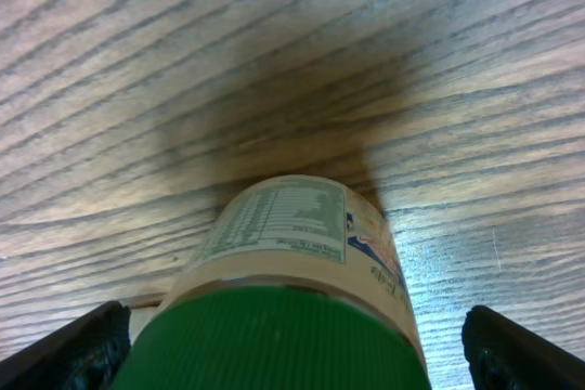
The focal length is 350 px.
How far off are the gripper fingertips from the green-lidded jar seen at column 285, row 314? In inches, please.
Answer: 1.6
